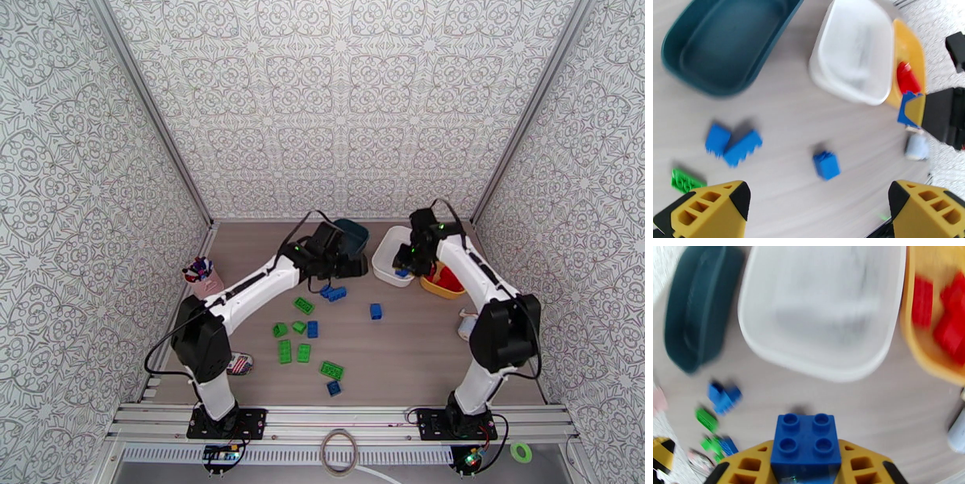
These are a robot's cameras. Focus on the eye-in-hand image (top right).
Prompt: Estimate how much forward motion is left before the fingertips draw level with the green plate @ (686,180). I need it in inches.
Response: Approx. 1.9 in

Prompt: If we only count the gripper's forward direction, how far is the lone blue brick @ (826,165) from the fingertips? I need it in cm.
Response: Approx. 14.1 cm

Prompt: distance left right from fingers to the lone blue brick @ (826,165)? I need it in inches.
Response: 0.8 in to the right

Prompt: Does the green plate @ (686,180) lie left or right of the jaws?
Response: Left

